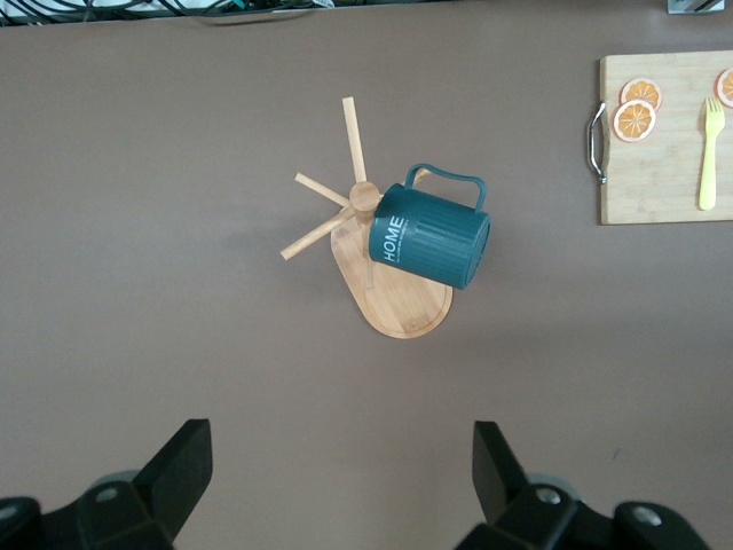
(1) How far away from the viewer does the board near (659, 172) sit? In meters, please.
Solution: Estimated at 0.635 m.
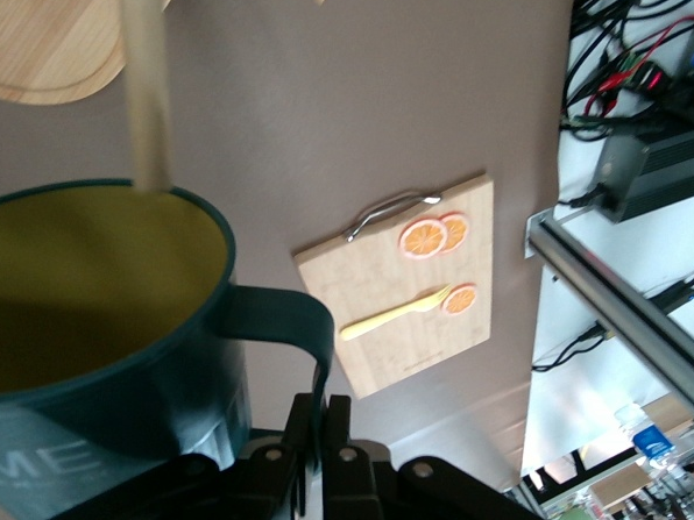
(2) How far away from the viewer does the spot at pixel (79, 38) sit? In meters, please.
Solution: Estimated at 0.294 m.
